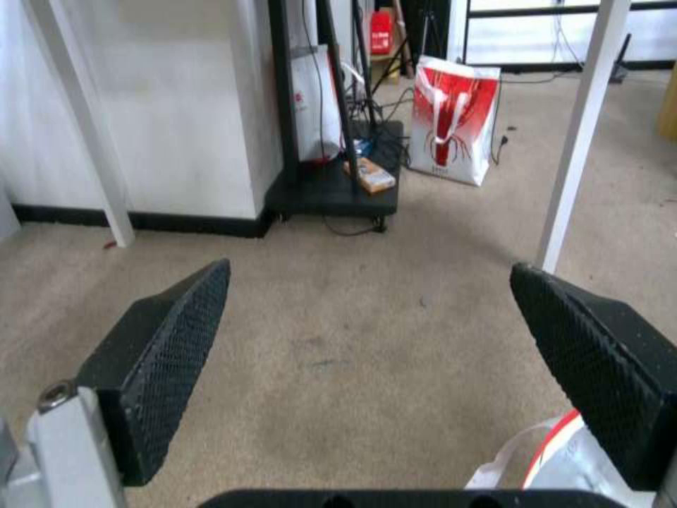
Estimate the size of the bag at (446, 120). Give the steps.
Real span ≈ 27.4 cm
Edges: (412, 116), (492, 126)
Span in pixels = sqrt((492 - 412)^2 + (126 - 116)^2) = 81 px
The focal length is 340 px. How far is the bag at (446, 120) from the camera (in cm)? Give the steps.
Depth = focal length * real span / span in pixels = 340 * 27.4 / 81 = 115.0 cm
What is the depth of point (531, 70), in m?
2.474
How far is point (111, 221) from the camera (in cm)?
102.1
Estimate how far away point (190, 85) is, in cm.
88.6
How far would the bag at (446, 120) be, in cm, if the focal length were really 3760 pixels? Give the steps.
Depth = focal length * real span / span in pixels = 3760 * 27.4 / 81 = 1271.9 cm
